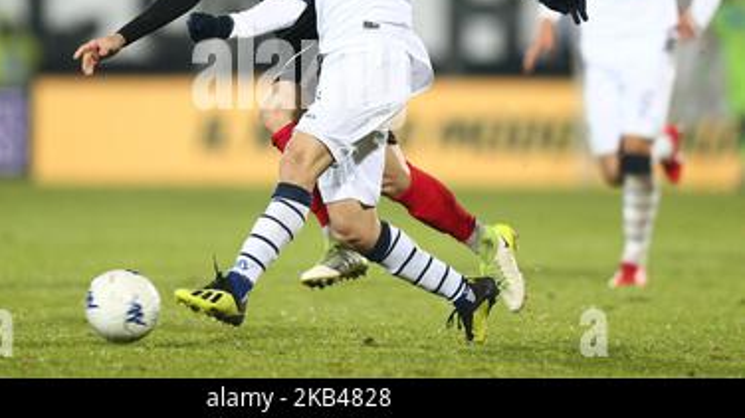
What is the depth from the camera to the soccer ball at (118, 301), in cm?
1385.9
